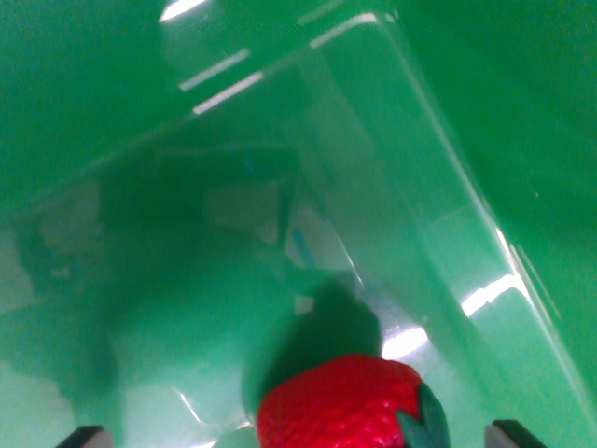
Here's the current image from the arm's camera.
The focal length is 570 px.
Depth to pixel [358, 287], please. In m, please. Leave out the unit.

0.15

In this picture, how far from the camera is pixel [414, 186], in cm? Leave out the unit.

15

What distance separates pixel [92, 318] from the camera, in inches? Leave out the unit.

5

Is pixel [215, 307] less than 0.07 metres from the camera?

No

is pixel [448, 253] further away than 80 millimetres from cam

Yes

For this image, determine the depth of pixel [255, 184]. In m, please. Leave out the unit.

0.14

